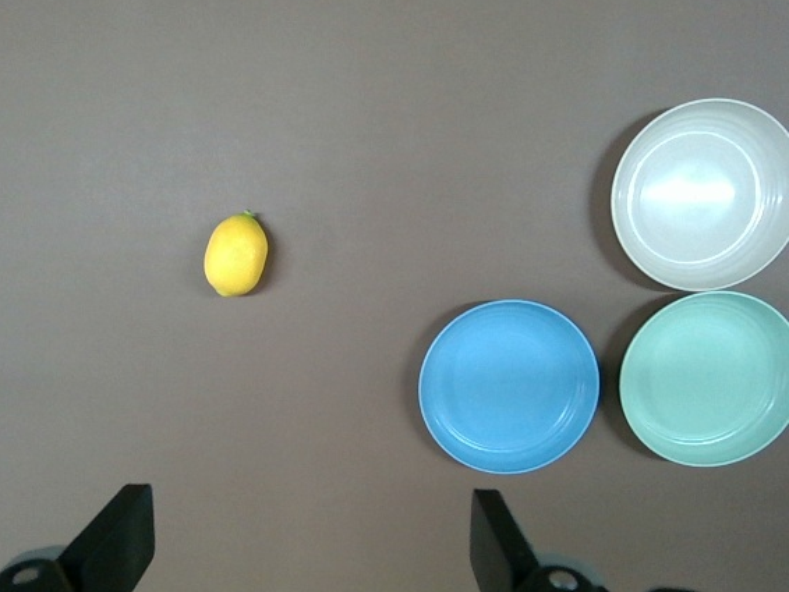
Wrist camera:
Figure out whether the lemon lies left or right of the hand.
left

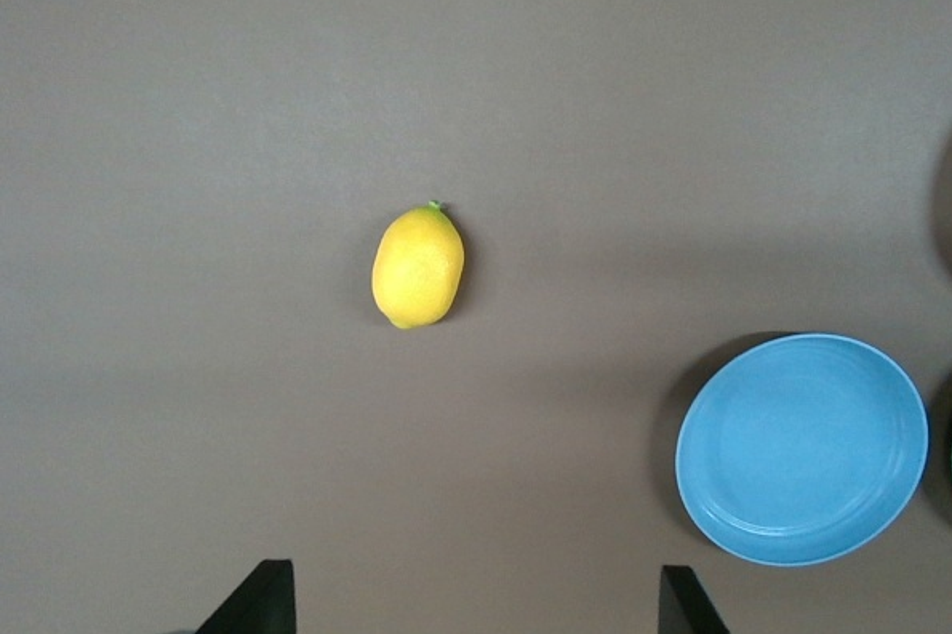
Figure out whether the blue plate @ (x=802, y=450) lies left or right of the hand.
right

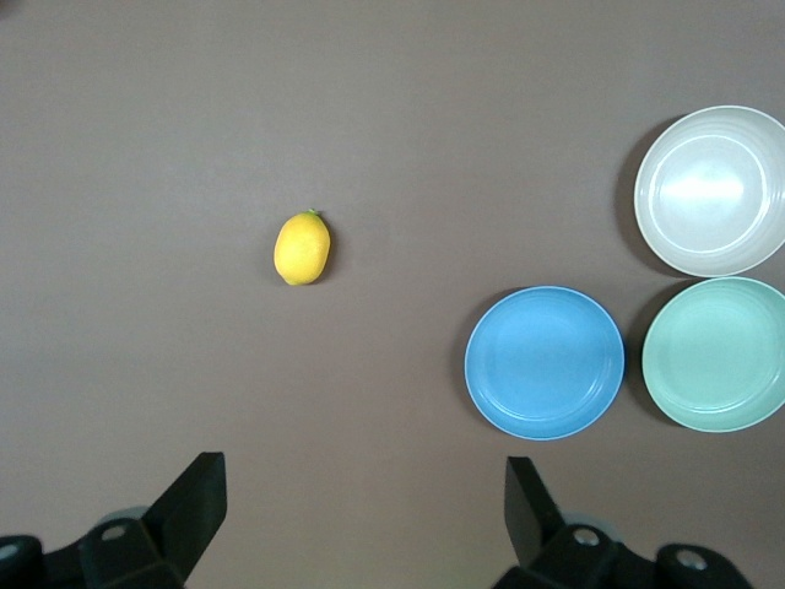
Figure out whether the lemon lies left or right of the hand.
left

